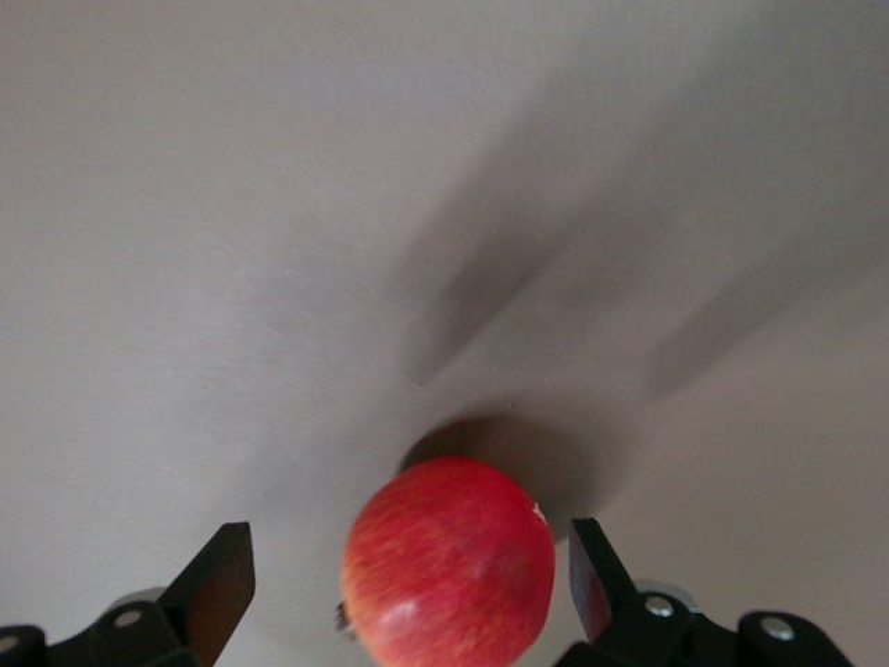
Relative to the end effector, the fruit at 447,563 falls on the right.
